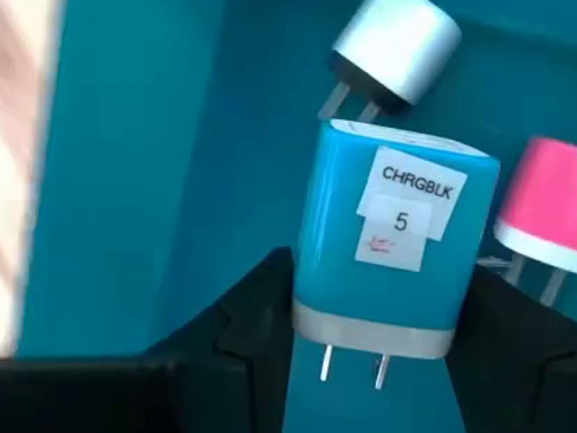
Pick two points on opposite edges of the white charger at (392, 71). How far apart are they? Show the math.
Actual size ≈ 3.3 cm
Opposite edges: (339, 34), (423, 93)
Size in pixels = √((423 − 339)² + (93 − 34)²) = 103 px
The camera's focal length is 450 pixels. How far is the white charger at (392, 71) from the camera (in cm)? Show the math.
Distance from the camera = focal length × actual size / size in pixels = 450 × 3.3 / 103 = 14.4 cm
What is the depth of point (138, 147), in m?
0.177
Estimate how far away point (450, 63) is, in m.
0.161
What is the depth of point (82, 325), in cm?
18.6
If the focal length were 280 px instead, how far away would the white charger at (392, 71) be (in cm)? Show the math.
Distance from the camera = focal length × actual size / size in pixels = 280 × 3.3 / 103 = 9.0 cm
